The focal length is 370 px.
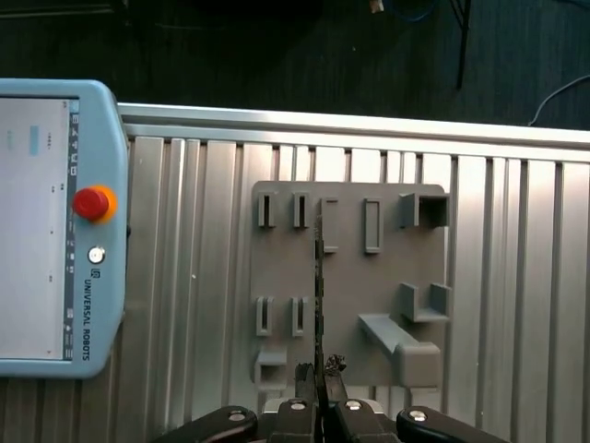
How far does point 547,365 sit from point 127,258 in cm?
47.2

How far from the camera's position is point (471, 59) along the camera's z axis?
4.005 feet

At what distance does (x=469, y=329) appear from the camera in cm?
39.6

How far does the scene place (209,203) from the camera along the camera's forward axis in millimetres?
394

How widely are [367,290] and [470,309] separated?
0.117 metres

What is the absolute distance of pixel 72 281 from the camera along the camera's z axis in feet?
1.173

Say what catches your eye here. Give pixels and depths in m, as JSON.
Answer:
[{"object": "teach pendant", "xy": [46, 232], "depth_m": 0.357}, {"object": "ribbed metal table", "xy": [516, 305], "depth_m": 0.398}, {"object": "grey fixture plate", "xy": [350, 268], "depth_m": 0.389}]

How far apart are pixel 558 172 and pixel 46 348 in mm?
573

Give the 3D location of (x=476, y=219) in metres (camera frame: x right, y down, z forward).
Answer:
(0.200, -0.008, 0.400)

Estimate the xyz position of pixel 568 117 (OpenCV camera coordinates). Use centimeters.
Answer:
(93.2, -36.9, 122.6)

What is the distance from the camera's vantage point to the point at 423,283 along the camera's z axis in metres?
0.390

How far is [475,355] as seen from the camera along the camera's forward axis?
0.396 metres

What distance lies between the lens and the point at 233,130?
396 millimetres

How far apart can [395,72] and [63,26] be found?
1.106m

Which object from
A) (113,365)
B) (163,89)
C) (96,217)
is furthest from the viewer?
(163,89)

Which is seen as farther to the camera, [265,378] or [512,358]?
[512,358]

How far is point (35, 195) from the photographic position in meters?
0.357
